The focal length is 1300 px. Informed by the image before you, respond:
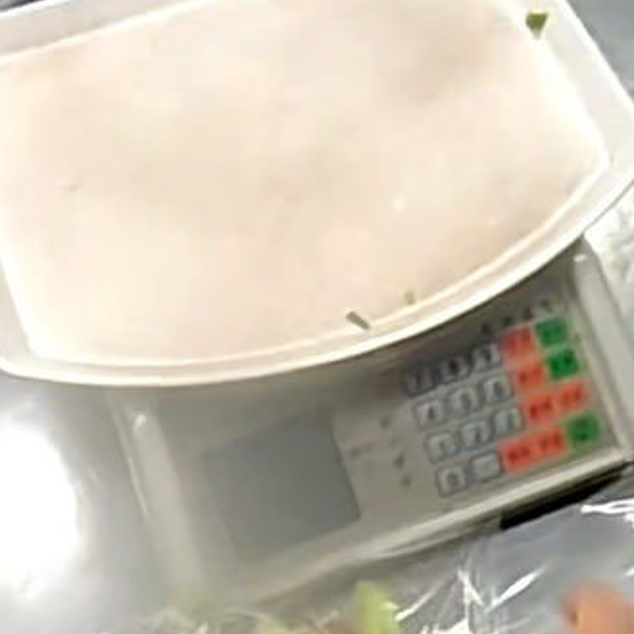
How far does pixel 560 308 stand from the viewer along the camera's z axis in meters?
0.592

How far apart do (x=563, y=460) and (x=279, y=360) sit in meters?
0.148

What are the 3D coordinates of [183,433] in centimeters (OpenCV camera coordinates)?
(-5.6, 4.9, 55.3)

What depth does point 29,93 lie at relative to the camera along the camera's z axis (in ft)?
2.019

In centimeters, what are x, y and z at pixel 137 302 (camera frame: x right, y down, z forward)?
(-7.5, -0.5, 55.9)

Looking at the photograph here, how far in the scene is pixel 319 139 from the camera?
0.610m

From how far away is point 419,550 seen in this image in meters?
0.587

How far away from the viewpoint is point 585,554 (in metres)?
0.606

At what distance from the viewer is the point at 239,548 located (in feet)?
1.841

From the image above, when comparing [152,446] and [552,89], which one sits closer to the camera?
[152,446]

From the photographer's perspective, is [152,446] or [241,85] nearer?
[152,446]

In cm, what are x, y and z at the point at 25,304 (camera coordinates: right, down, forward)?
(-12.0, -0.4, 55.2)

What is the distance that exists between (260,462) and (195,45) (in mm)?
204

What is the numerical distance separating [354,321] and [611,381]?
133 millimetres

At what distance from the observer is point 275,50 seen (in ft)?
2.077

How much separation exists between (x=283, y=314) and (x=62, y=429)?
0.154 metres

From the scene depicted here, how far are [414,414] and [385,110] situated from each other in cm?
14.2

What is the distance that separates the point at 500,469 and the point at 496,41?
0.202 m

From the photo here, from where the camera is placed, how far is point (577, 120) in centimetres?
60.1

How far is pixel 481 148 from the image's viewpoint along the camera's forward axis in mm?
603
